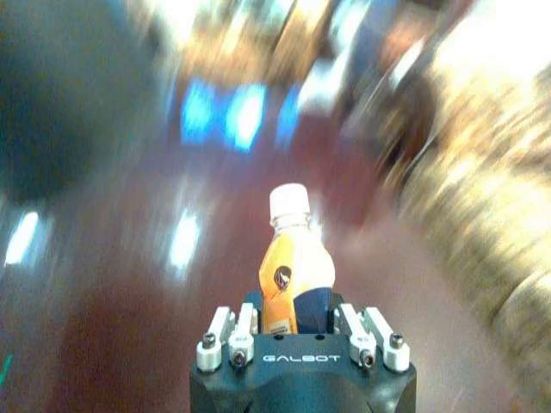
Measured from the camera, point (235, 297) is 43.5 centimetres away.
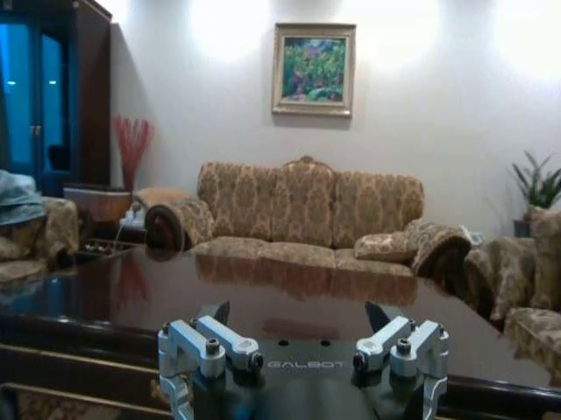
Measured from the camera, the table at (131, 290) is 109.3 centimetres away.
